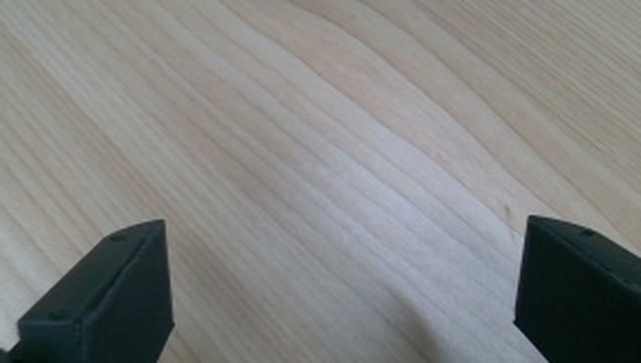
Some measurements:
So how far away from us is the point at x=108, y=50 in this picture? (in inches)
Approximately 5.4 inches.

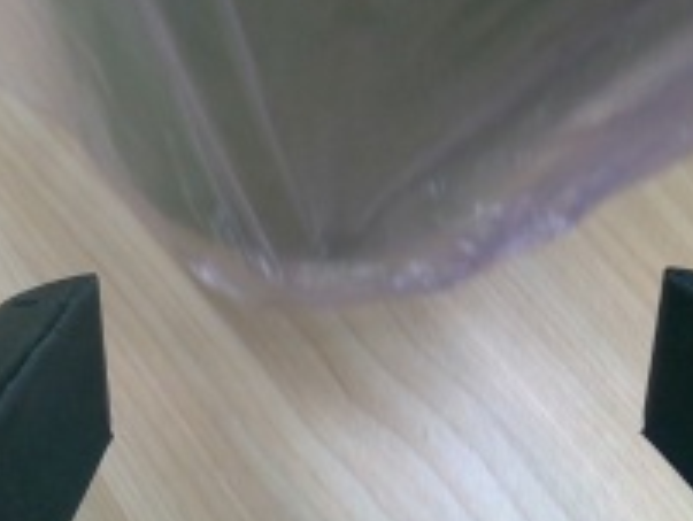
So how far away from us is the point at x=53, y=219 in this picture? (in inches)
Approximately 8.4 inches.

